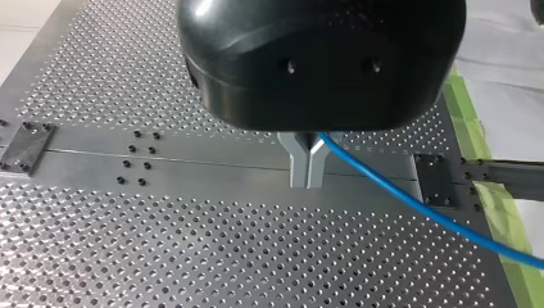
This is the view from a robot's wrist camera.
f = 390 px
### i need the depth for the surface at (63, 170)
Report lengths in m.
Approximately 0.58 m

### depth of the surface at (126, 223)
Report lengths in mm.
Approximately 530 mm

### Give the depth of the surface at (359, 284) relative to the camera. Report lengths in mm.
Approximately 502 mm

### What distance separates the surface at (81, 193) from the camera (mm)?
Approximately 554 mm

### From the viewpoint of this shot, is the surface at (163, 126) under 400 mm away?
No

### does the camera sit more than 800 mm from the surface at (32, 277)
No

